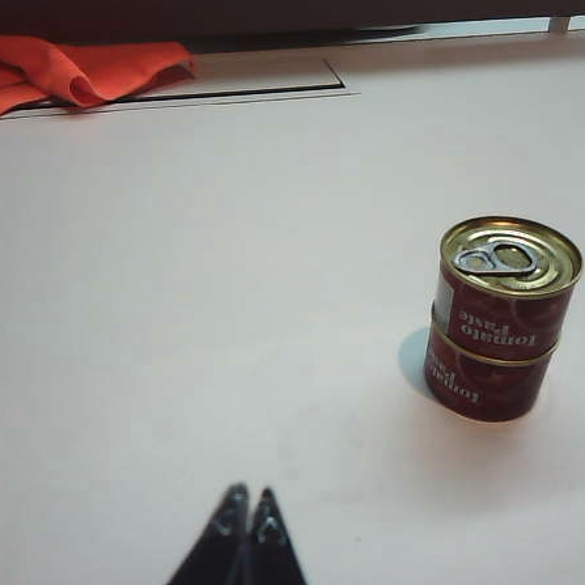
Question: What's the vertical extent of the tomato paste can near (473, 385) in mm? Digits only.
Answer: 35

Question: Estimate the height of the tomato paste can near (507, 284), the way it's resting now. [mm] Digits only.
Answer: 77

